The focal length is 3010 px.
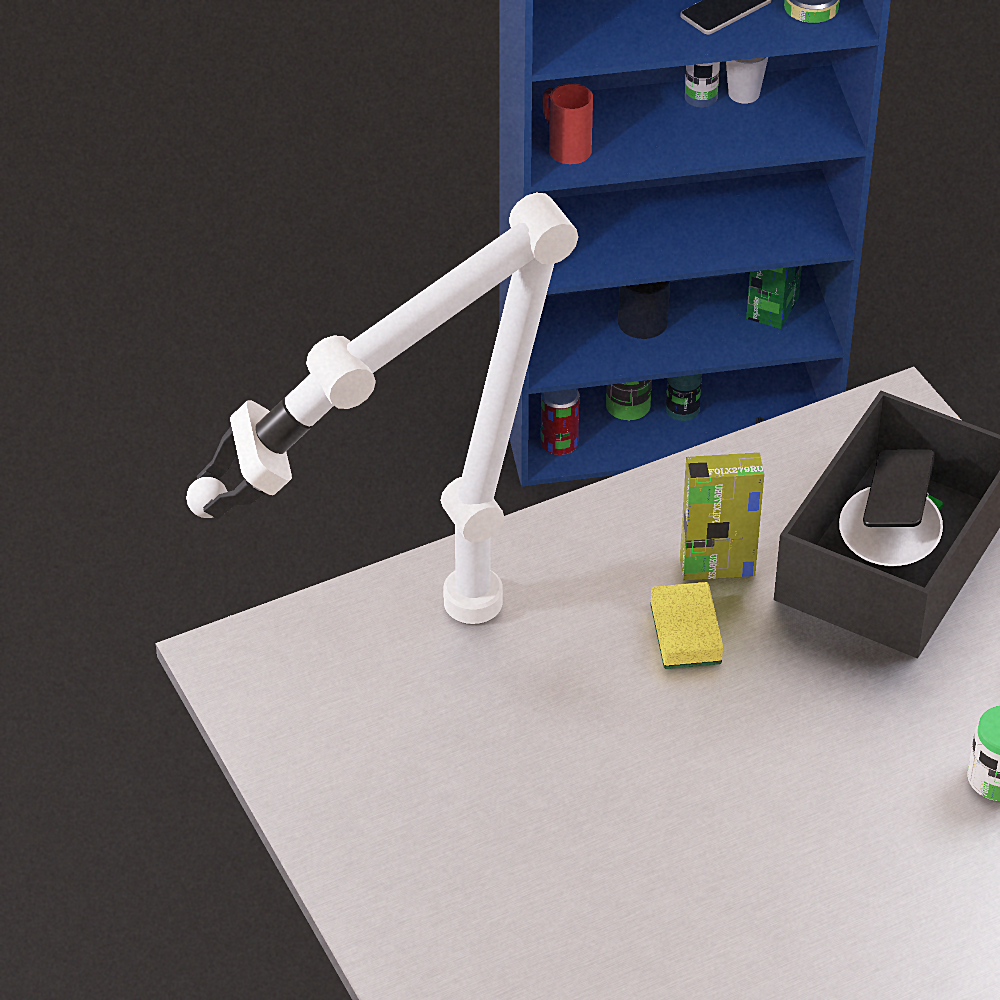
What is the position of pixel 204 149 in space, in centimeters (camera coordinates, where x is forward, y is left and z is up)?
(587.3, 57.7, 68.5)

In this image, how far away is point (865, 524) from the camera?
3791mm

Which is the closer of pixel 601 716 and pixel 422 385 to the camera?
pixel 601 716

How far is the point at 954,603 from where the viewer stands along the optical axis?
12.525 feet

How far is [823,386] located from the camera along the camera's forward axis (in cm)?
530.7

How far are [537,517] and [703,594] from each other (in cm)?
26.8

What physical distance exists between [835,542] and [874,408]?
0.181 m

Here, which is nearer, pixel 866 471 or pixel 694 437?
pixel 866 471

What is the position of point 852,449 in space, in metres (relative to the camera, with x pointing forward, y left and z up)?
(3.872, -0.454, 0.065)

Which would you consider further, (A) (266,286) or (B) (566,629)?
(A) (266,286)

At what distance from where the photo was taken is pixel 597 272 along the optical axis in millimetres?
4939

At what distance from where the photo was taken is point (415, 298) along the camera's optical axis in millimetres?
3382

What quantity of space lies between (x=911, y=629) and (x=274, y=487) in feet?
2.798

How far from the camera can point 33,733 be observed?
4837 millimetres

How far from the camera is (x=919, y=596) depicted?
144.78 inches

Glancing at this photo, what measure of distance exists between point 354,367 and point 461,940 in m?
0.673

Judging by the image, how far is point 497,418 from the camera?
3574 millimetres
